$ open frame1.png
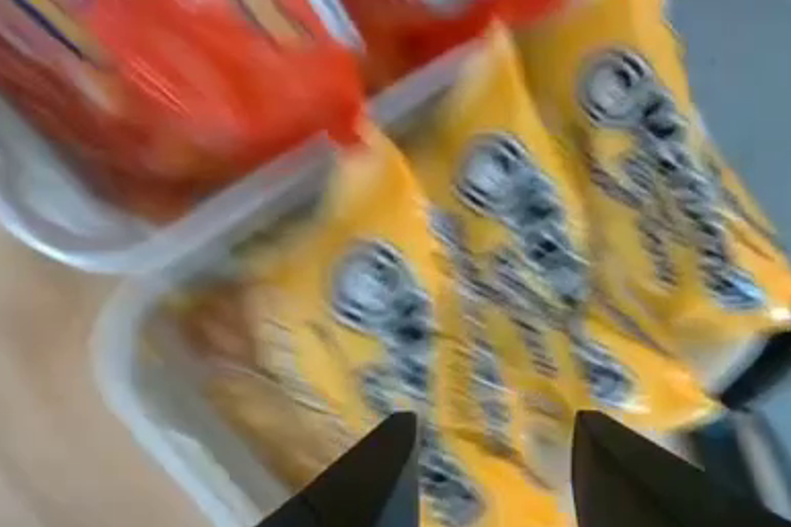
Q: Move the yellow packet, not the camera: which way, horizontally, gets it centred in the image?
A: Left
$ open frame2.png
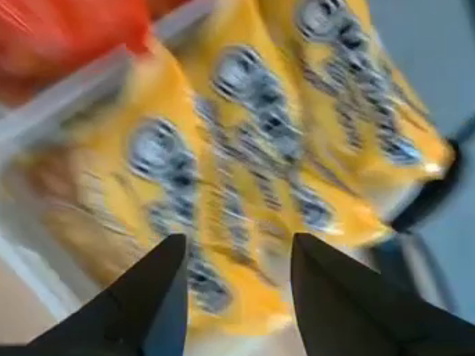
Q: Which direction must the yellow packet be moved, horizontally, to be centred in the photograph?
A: Left
